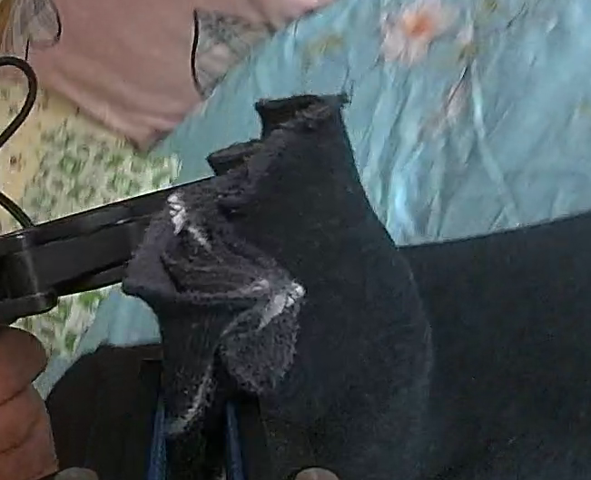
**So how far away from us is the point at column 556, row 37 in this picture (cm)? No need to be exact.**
~32 cm

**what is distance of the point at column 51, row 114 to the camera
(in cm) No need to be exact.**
~84 cm

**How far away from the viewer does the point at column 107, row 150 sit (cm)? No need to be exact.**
~81 cm

